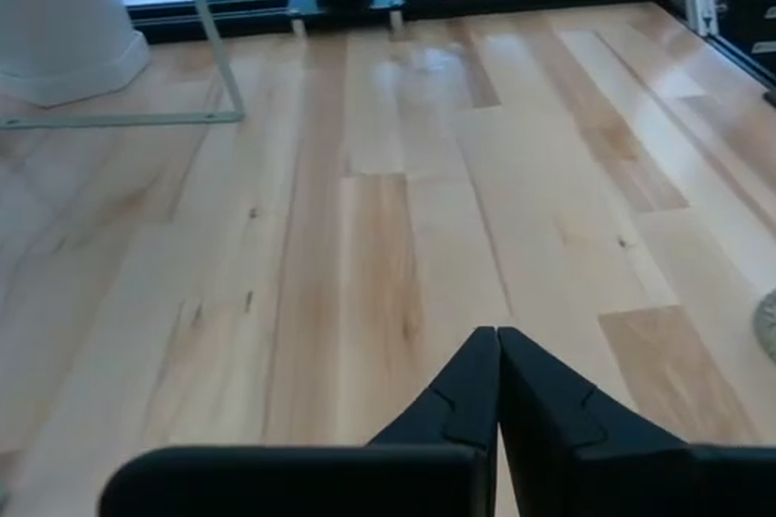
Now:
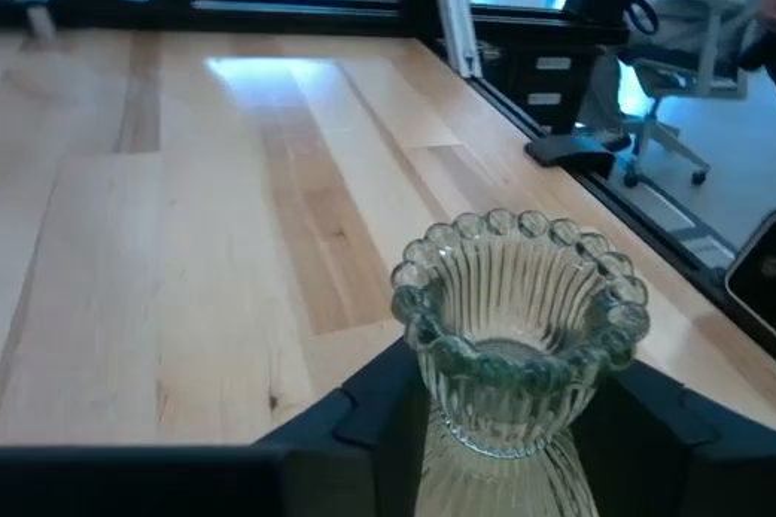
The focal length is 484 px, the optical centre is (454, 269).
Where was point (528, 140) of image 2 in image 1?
[766, 90]
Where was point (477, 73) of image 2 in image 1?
[713, 31]
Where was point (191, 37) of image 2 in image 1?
[484, 19]
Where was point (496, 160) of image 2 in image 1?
[739, 106]
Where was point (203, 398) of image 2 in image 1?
[581, 241]
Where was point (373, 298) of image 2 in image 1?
[663, 198]
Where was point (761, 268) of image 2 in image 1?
out of view
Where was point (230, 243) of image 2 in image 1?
[565, 162]
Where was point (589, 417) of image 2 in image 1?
on the gripper
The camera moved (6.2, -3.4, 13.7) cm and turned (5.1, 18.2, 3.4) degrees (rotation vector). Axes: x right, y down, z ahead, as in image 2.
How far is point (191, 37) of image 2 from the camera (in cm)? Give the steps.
In image 1: (484, 19)
Lens distortion: small
Corrected for the turn = (484, 19) rotated by (-5.1, -18.2, -3.4) degrees = (316, 67)
Disparity in x = 316 - 191 = 125 px
Pixels from centre = 316 - 454 = -138 px
Depth = (focal length · move right - pixels from centre · move ahead) / disparity = (484 · 6.2 - (-138) · 13.7) / 125 = (3000.8 - (-1890.6)) / 125 = 4891.4 / 125 = 39.1 cm
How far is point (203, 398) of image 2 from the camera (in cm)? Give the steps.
In image 1: (581, 241)
Lens distortion: small
Corrected for the turn = (581, 241) rotated by (-5.1, -18.2, -3.4) degrees = (424, 282)
Disparity in x = 424 - 203 = 221 px
Pixels from centre = 424 - 454 = -30 px
Depth = (focal length · move right - pixels from centre · move ahead) / disparity = (484 · 6.2 - (-30) · 13.7) / 221 = (3000.8 - (-411)) / 221 = 3411.8 / 221 = 15.4 cm
